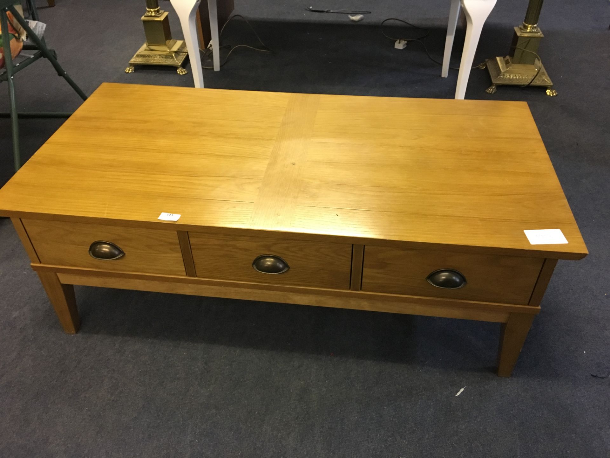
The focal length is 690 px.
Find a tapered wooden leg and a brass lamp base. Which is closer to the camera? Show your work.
Tapered wooden leg: at (512, 341), depth ≈ 146.7 cm
Brass lamp base: at (517, 74), depth ≈ 246.9 cm
Compare the depths: 146.7 < 246.9
Closer: tapered wooden leg
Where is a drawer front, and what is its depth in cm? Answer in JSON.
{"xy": [450, 267], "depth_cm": 137.8}
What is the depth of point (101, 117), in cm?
164.6
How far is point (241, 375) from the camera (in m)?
1.556
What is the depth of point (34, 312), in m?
1.692
